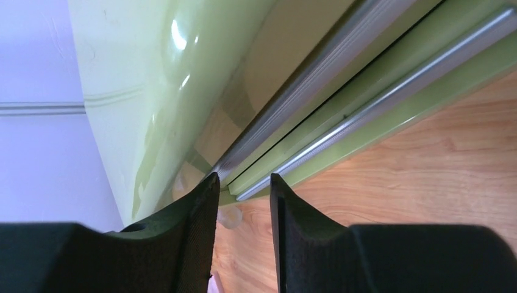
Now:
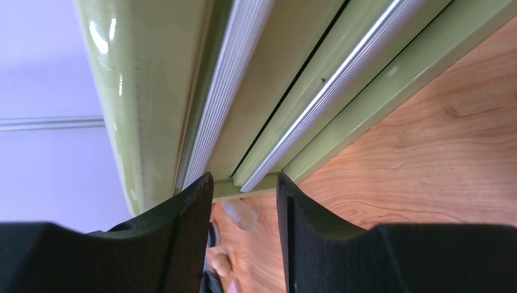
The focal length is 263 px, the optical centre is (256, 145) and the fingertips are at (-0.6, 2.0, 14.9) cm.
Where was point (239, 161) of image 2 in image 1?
[239, 173]
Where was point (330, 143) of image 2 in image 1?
[329, 158]
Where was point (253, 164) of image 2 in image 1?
[255, 178]
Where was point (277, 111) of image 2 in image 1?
[288, 136]
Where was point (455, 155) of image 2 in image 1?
[450, 183]
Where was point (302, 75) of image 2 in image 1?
[322, 109]
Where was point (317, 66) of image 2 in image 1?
[341, 104]
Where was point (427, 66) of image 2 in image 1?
[434, 104]
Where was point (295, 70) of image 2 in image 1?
[318, 104]
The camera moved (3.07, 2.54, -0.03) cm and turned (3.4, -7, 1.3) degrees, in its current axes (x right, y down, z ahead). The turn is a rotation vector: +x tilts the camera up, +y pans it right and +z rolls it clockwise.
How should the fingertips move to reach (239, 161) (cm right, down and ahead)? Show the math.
Match in image 1: (239, 173)
Lens distortion: small
With the camera's turn undone = (239, 173) rotated by (-3.4, 7, -1.3) degrees = (272, 189)
Parallax in x = 272 - 239 = 33 px
Pixels from centre = 272 - 256 = 16 px
Depth = (focal length * move right - pixels from centre * move ahead) / parallax = (263 * 3.07 - 16 * (-0.03)) / 33 = (807.41 - (-0.48)) / 33 = 807.89 / 33 = 24.5 cm
Right of the camera = (x - centre x) * depth / focal length = (239 - 256) * 24.5 / 263 = -1.6 cm
Down from the camera = (y - centre y) * depth / focal length = (161 - 145) * 24.5 / 263 = 1.5 cm
Offset = (right, down, depth) - fingertips = (-1.6, 1.5, 24.5) - (-0.6, 2.0, 14.9) = (-1.0, -0.5, 9.6) cm
If I closed now, would that point be between the fingertips? no
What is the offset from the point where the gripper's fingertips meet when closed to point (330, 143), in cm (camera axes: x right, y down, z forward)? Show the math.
Match in image 1: (329, 158)
Lens distortion: small
With the camera's turn undone = (329, 158) rotated by (-3.4, 7, -1.3) degrees = (366, 173)
Parallax in x = 366 - 330 = 36 px
Pixels from centre = 366 - 256 = 110 px
Depth = (focal length * move right - pixels from centre * move ahead) / parallax = (263 * 3.07 - 110 * (-0.03)) / 36 = (807.41 - (-3.3)) / 36 = 810.71 / 36 = 22.5 cm
Right of the camera = (x - centre x) * depth / focal length = (330 - 256) * 22.5 / 263 = 6.3 cm
Down from the camera = (y - centre y) * depth / focal length = (143 - 145) * 22.5 / 263 = -0.2 cm
Offset = (right, down, depth) - fingertips = (6.3, -0.2, 22.5) - (-0.6, 2.0, 14.9) = (6.9, -2.2, 7.6) cm
If I closed now, would that point be between the fingertips? no
